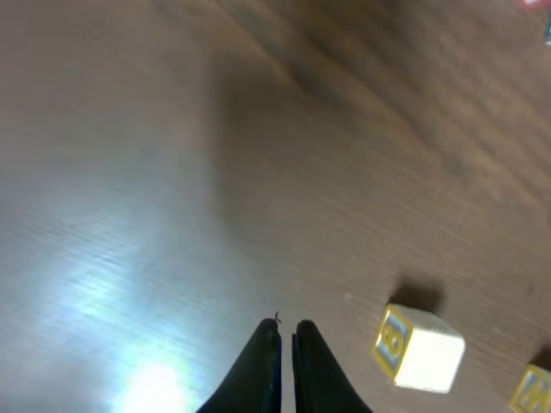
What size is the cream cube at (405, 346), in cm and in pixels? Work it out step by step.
Real size: about 4.1 cm
Endpoints: (376, 338), (459, 363)
Size in the image = sqrt((459 - 376)^2 + (363 - 338)^2) = 87 px
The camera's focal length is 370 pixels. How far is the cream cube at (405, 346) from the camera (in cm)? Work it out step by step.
Depth = focal length * real size / size in the image = 370 * 4.1 / 87 = 17.4 cm
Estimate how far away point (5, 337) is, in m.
0.165
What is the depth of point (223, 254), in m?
0.180
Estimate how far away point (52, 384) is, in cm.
17.3
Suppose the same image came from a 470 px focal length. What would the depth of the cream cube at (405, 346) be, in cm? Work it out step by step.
Depth = focal length * real size / size in the image = 470 * 4.1 / 87 = 22.1 cm
